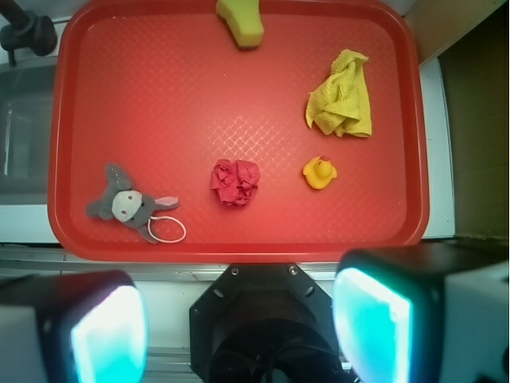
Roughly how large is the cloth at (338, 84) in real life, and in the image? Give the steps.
Actual span ≈ 8.4 cm
Edges: (338, 56), (338, 136)
Apparent span = 136 - 56 = 80 px
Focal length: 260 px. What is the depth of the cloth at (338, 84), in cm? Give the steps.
Distance = focal length × actual span / apparent span = 260 × 8.4 / 80 = 27.3 cm
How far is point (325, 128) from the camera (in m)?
0.278
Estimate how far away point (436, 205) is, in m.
0.294
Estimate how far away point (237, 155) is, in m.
0.288
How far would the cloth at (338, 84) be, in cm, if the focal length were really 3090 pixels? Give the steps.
Distance = focal length × actual span / apparent span = 3090 × 8.4 / 80 = 324.4 cm
